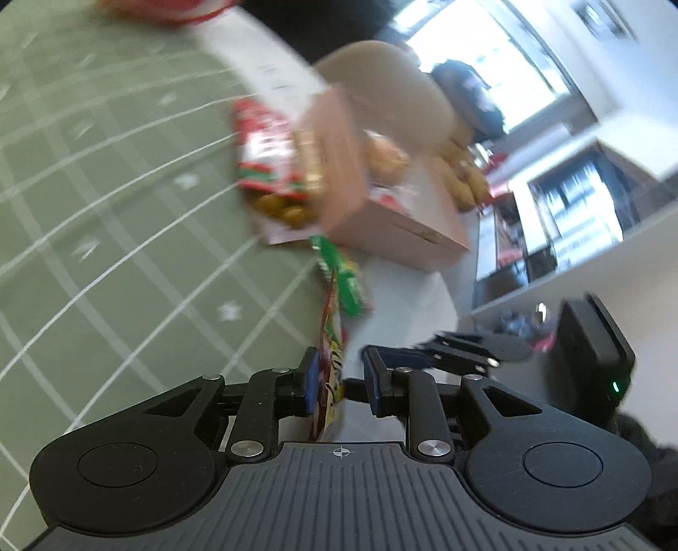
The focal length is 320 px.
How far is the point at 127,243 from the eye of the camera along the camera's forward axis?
170 mm

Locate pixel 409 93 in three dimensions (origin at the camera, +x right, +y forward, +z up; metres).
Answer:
(0.178, 0.692, 0.474)

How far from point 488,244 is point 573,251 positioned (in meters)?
0.961

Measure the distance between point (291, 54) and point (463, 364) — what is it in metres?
0.526

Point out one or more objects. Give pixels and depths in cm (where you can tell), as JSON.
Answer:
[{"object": "pink box", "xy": [394, 224], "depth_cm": 29.9}, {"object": "red snack packet", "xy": [331, 360]}, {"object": "green checked tablecloth", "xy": [106, 190], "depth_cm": 17.0}]

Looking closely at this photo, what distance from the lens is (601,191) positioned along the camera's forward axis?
2.534 metres

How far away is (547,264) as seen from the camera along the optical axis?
2.172 m

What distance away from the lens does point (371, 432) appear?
24.1cm

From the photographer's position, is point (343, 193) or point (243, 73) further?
point (243, 73)

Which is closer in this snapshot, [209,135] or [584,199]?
[209,135]

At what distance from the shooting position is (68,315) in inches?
5.01

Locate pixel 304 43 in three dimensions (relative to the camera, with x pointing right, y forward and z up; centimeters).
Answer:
(-23.9, 167.2, 158.0)

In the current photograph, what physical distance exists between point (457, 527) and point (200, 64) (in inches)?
16.81

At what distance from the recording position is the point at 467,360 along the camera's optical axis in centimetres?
22.5

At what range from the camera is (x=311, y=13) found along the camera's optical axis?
1.518 m

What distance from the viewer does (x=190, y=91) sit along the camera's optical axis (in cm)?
25.9

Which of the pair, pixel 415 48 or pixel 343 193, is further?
pixel 415 48

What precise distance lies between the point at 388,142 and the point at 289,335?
292 millimetres
